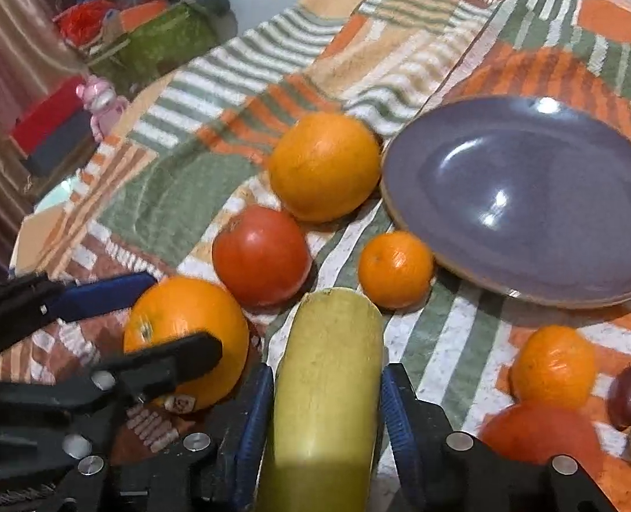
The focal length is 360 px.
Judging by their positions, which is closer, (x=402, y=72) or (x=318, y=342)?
(x=318, y=342)

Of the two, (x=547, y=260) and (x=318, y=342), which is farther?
(x=547, y=260)

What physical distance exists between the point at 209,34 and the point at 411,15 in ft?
4.495

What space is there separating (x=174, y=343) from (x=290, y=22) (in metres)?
0.439

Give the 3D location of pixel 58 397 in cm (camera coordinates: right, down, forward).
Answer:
(-7.7, 3.9, 8.0)

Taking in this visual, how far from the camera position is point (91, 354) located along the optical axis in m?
0.193

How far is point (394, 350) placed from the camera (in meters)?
0.148

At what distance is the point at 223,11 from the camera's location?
4.304ft

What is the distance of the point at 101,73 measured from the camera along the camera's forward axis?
1.243 meters

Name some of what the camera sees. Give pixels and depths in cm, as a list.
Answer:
- purple plate (532, 200): 18.1 cm

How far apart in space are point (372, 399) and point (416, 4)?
498 mm

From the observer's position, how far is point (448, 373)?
135mm

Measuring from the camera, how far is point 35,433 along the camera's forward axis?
0.064 meters

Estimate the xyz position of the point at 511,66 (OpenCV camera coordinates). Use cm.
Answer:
(18.2, -18.5, 26.9)

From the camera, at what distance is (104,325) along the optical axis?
0.661ft

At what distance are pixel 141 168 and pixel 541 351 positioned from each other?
0.349 m

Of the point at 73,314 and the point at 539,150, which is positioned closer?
the point at 73,314

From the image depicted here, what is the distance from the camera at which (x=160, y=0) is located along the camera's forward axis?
1.128 m
